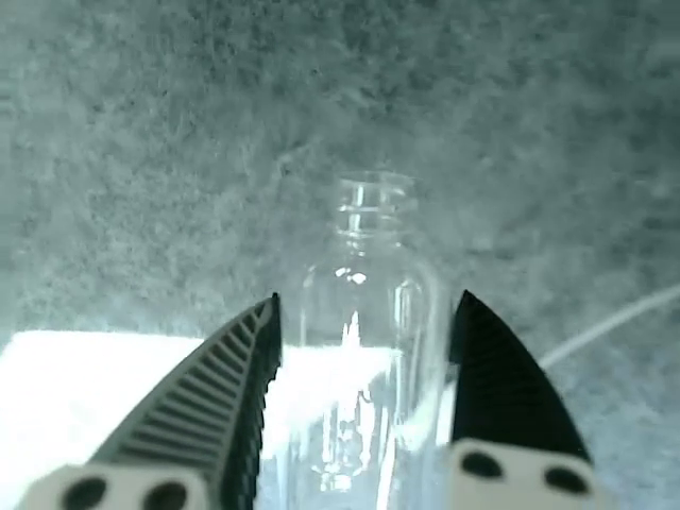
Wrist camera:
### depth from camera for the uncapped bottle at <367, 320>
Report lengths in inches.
Roughly 7.6 in

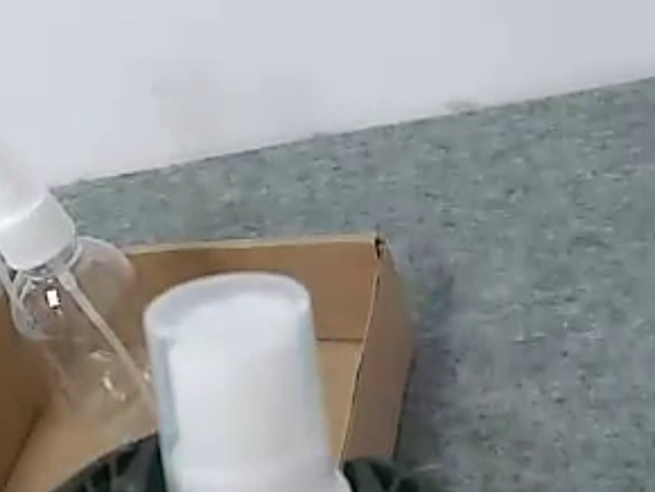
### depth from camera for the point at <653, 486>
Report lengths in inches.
Roughly 15.0 in

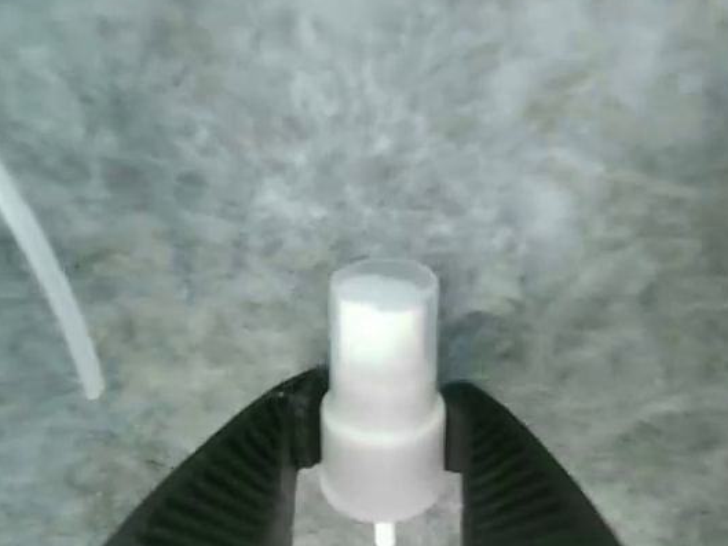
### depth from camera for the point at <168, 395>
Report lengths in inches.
Roughly 4.7 in

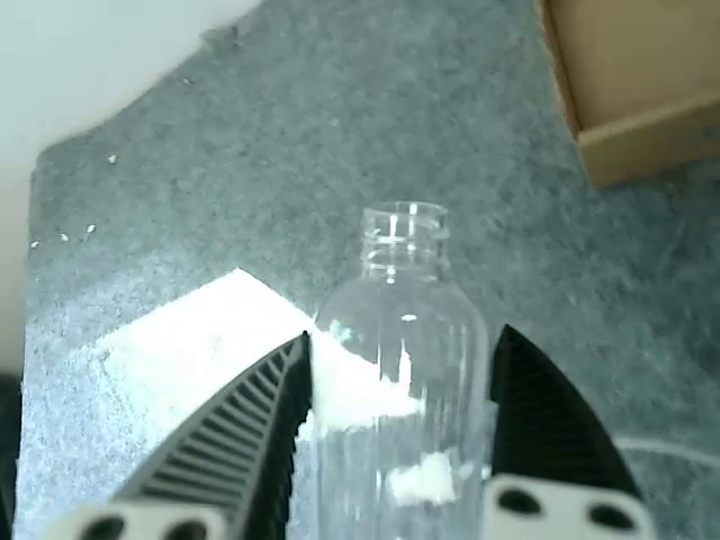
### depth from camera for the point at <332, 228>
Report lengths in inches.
Roughly 13.5 in

